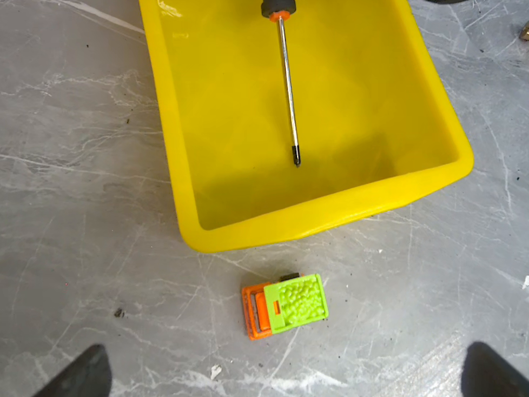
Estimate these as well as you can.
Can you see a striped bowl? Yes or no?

No

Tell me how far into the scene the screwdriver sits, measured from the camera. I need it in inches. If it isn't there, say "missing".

10.6 inches

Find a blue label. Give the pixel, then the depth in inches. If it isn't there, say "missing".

missing

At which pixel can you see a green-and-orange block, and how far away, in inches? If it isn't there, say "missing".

x=286, y=305, 8.7 inches

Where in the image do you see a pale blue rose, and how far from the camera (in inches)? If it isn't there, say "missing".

missing

